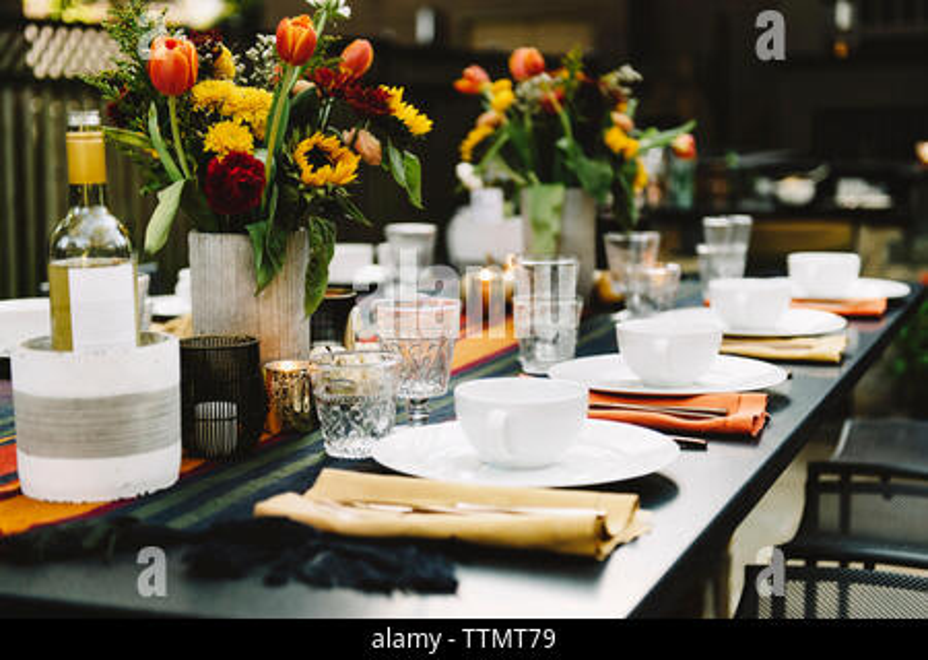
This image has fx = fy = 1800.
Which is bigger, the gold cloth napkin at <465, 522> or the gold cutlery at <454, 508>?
The gold cloth napkin
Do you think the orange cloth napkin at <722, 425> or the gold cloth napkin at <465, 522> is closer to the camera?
The gold cloth napkin
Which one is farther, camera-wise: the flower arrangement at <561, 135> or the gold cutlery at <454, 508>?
The flower arrangement
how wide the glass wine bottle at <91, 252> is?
0.07 meters
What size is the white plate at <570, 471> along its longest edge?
0.28 meters
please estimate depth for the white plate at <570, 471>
1.57 meters
